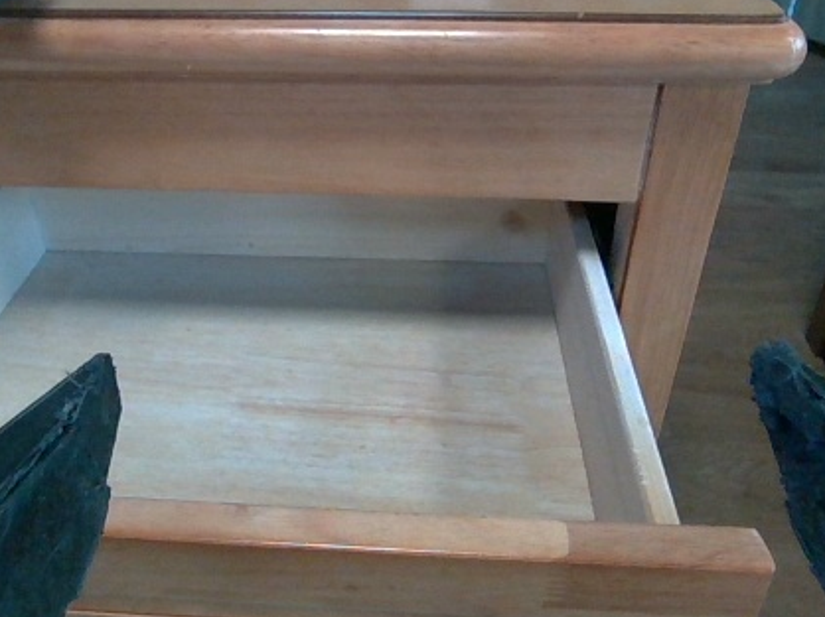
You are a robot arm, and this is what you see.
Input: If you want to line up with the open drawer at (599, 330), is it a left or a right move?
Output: right
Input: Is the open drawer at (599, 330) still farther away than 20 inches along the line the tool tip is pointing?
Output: no
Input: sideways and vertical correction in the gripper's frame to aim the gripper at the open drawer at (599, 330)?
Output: right 3.9 inches; down 6.2 inches
